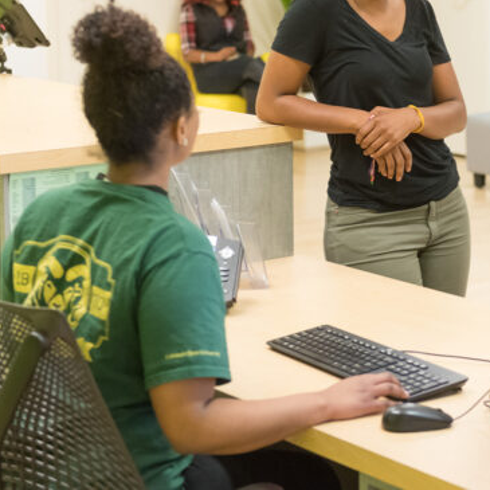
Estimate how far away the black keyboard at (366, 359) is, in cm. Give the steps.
Opposite edges: (285, 335), (450, 393)
Actual span ≈ 30.1 cm
Apparent span = √((450 - 285)² + (393 - 335)²) = 175 px
Focal length ≈ 1250 px
Distance = focal length · actual span / apparent span = 1250 · 30.1 / 175 = 215.0 cm
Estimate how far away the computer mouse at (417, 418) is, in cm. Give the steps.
Opposite edges: (382, 418), (453, 418)
Actual span ≈ 10.6 cm
Apparent span = 453 - 382 = 71 px
Distance = focal length · actual span / apparent span = 1250 · 10.6 / 71 = 186.6 cm
